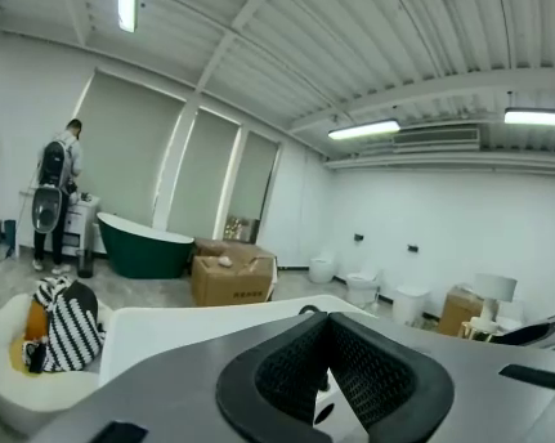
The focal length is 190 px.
In terms of distance from the camera, by what margin does the spot at pixel (238, 110) exceed the spot at pixel (399, 295)?
I'd say 1.1 meters.
Please report the distance between the lens and the spot at pixel (197, 99).
Somewhere near 2.8 meters.
Estimate how far from the lens the spot at pixel (189, 124) is.
It's 2.8 meters away.
Estimate the camera's range to the spot at pixel (399, 210).
The camera is 2.9 meters from the spot at pixel (399, 210).
Can you tell how far the spot at pixel (276, 93) is from the camera?
2.6 meters from the camera.
What's the camera depth reading for the spot at pixel (312, 291)?
Its depth is about 3.0 meters.
